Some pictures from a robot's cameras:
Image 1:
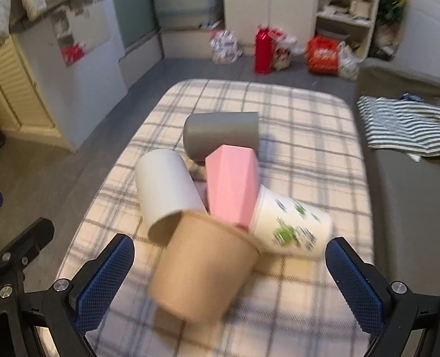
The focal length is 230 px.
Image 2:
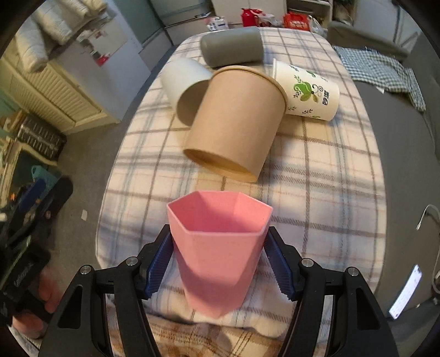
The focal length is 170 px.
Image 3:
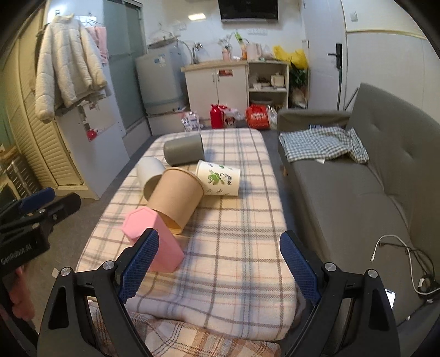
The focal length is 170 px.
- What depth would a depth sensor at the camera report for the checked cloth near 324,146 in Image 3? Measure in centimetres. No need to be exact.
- about 78 cm
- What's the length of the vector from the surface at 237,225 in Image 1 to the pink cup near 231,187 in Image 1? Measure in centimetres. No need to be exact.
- about 4 cm
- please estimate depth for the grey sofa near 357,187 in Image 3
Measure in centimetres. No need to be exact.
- about 58 cm
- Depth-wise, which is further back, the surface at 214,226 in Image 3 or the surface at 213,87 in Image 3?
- the surface at 213,87 in Image 3
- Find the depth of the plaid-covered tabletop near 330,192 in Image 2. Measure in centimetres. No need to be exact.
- about 16 cm
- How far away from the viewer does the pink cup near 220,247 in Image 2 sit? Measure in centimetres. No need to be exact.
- about 8 cm
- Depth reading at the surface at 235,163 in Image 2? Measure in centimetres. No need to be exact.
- about 14 cm
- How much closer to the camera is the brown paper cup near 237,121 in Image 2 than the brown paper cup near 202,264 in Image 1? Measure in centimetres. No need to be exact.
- 5 cm
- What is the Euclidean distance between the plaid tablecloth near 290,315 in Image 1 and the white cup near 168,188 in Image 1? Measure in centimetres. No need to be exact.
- about 19 cm
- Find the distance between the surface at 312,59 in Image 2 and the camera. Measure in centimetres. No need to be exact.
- about 22 cm
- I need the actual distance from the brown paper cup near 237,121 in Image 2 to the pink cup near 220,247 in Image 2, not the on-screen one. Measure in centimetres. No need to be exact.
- about 9 cm
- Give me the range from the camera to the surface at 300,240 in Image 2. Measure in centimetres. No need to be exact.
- about 15 cm
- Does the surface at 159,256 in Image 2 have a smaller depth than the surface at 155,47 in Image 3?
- yes
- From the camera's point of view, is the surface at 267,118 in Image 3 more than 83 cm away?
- yes
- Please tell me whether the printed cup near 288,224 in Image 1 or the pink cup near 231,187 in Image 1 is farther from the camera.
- the pink cup
